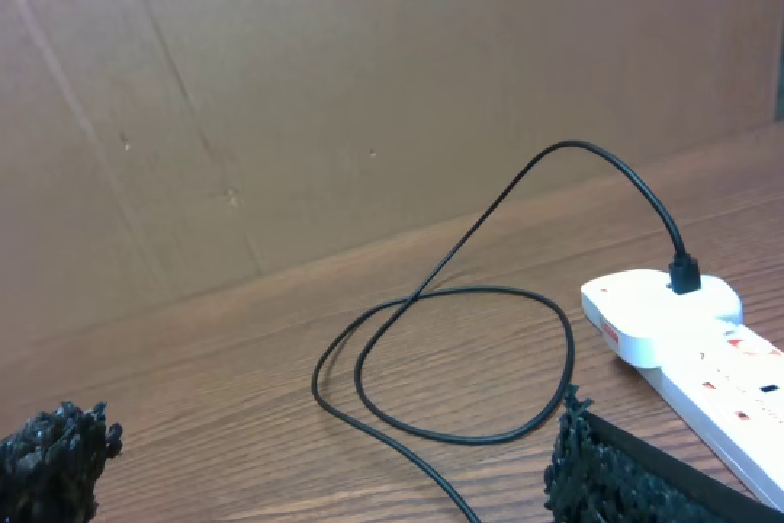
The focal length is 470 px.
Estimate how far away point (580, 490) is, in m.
0.09
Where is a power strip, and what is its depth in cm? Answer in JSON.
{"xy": [722, 375], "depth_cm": 25.8}
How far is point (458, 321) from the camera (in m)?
0.42
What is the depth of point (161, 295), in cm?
68.8
